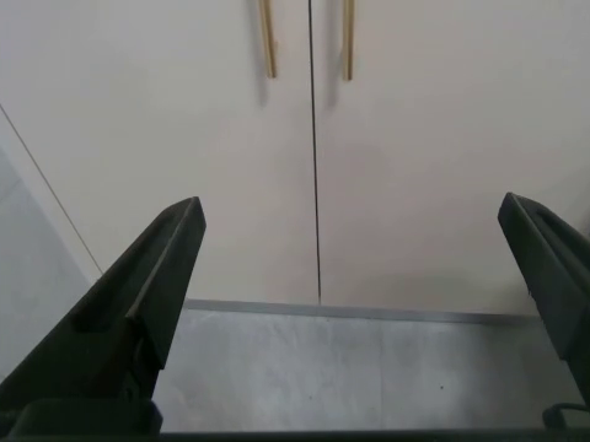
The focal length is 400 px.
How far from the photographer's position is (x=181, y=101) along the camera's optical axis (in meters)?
0.491

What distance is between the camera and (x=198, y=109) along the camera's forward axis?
0.496 m

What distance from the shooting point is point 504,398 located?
71.8cm

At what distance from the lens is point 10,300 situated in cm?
61.2

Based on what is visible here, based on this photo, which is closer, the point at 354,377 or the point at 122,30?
the point at 122,30

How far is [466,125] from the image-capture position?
46.7 cm

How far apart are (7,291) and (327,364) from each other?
0.555 metres

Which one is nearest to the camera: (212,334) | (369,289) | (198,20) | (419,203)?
(198,20)

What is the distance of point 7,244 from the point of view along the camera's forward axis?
0.604 metres

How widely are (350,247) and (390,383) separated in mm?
314

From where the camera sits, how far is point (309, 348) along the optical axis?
0.834m

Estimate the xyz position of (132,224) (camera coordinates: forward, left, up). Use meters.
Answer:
(0.654, 0.259, -0.005)

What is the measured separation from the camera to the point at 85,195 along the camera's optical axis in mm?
622

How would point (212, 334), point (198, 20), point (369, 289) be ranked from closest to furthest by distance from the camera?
point (198, 20) < point (369, 289) < point (212, 334)

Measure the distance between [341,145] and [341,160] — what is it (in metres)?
0.023

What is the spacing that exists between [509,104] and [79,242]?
0.686 meters

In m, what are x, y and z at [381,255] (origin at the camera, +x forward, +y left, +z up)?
(0.647, -0.142, -0.058)

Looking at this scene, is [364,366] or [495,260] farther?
[364,366]

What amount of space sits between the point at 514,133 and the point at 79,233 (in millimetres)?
674

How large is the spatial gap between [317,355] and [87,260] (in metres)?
0.471

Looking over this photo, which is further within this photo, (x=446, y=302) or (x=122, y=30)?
(x=446, y=302)

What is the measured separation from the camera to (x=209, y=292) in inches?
30.24

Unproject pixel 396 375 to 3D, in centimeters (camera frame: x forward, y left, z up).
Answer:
(77.3, -20.0, -30.6)
